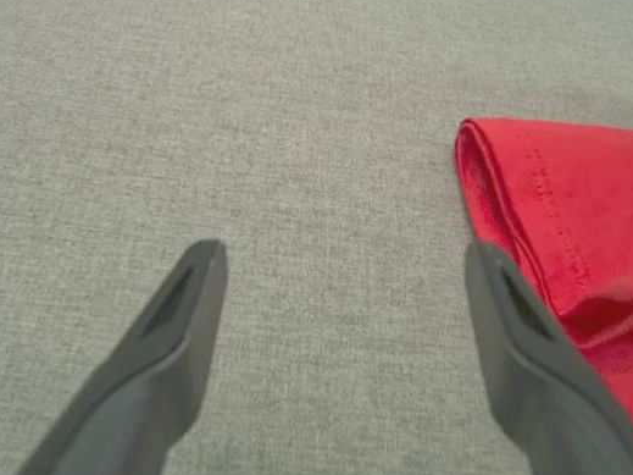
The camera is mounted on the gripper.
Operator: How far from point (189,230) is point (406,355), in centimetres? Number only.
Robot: 7.5
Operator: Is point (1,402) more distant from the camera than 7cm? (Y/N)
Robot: Y
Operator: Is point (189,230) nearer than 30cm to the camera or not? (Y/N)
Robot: Y
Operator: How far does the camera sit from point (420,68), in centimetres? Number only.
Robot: 25.9
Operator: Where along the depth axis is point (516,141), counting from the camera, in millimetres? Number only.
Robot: 201
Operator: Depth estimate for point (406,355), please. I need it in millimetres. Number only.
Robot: 166
